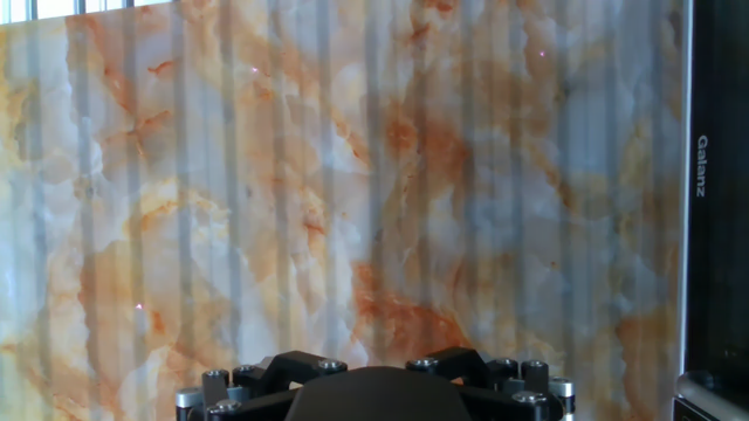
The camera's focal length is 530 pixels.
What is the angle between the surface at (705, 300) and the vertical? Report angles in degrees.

About 15 degrees

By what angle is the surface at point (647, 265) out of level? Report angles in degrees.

About 0 degrees

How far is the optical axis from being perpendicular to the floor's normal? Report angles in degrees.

About 90 degrees

